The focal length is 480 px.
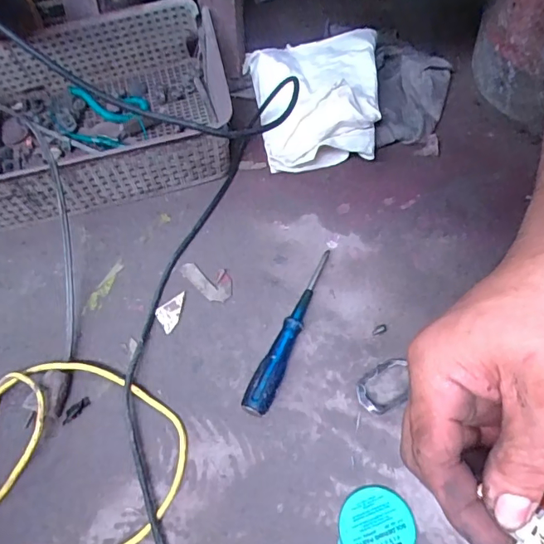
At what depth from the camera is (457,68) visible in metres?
0.70

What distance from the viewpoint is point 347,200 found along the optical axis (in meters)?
0.59

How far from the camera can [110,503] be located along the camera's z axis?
445 mm

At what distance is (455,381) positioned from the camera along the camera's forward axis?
0.20 m

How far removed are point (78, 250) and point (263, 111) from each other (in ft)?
0.94

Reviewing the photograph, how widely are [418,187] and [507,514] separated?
45.5 cm

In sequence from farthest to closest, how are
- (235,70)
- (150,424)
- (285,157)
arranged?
(235,70) > (285,157) > (150,424)

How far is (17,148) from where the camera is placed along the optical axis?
648 mm

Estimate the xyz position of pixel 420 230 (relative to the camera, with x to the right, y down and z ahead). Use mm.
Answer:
(174, -49, 568)

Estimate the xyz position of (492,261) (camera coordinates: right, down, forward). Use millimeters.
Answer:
(243, -11, 535)

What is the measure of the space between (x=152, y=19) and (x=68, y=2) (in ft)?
0.43

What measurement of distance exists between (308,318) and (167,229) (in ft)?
0.67

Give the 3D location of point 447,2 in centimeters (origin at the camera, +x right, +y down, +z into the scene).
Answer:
(28.5, -43.7, 78.6)

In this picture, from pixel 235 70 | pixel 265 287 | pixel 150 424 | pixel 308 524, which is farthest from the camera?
pixel 235 70

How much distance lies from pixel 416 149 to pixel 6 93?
572 millimetres

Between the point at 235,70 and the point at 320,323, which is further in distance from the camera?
the point at 235,70

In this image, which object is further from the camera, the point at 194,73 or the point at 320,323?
the point at 194,73

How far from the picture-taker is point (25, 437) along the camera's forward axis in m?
0.48

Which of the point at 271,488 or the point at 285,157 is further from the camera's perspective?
the point at 285,157

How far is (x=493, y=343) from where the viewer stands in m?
0.19

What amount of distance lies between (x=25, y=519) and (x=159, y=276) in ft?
0.88

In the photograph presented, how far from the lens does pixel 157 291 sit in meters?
0.55

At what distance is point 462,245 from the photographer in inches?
21.70
